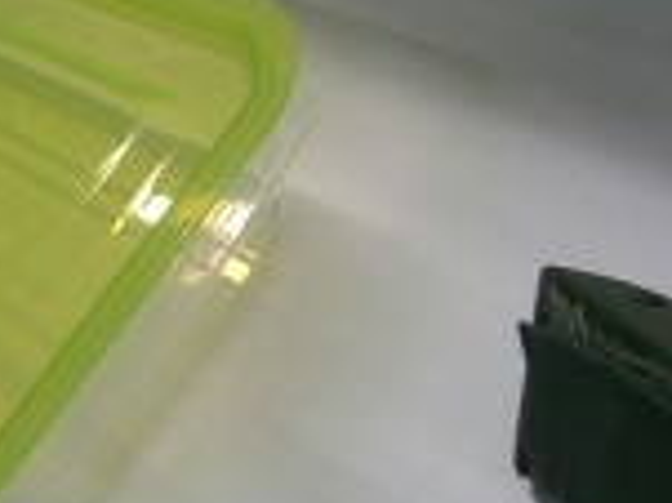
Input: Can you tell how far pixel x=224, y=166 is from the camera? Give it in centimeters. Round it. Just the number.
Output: 16
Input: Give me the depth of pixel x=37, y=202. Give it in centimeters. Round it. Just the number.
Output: 22
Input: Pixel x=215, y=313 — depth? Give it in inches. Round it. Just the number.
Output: 8
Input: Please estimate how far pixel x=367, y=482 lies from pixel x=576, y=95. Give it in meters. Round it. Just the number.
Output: 0.09
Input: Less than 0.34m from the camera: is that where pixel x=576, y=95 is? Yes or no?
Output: Yes.
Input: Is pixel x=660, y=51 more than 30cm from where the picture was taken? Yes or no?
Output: No.
